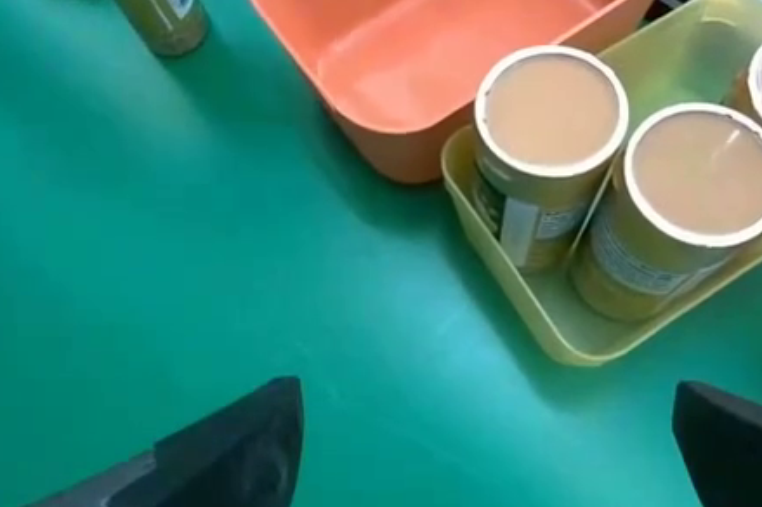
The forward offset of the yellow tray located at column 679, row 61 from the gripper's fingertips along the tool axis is 251 mm.
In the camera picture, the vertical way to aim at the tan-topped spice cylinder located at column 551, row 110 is up.
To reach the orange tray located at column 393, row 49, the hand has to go left.
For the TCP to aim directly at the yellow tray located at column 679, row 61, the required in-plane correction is 123 mm to the right and 72 mm up.
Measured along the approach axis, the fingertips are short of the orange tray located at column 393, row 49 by 295 mm.
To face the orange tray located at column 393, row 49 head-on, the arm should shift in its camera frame up.
